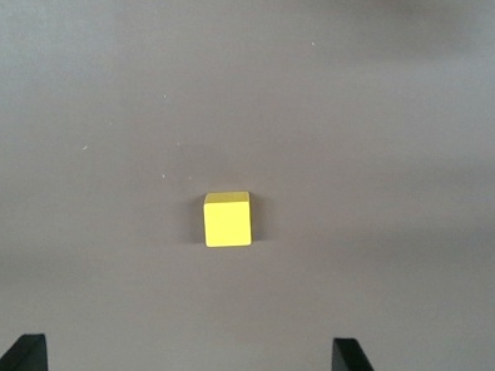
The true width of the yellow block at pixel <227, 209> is 48 mm.
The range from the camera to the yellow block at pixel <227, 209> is 521 mm.
